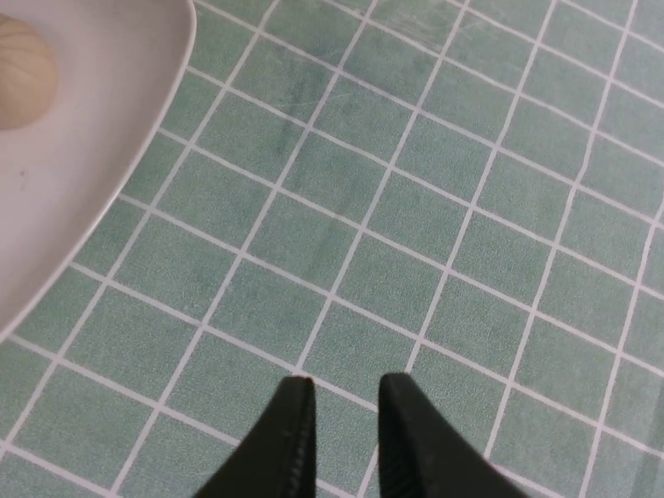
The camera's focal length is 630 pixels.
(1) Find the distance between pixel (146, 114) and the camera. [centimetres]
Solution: 31 cm.
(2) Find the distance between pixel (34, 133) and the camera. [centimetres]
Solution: 30 cm.
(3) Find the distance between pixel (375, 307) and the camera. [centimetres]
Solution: 31 cm.
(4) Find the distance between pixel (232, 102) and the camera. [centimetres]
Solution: 34 cm.
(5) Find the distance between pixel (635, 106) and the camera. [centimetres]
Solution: 38 cm.
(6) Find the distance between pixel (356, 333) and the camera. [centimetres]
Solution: 31 cm.
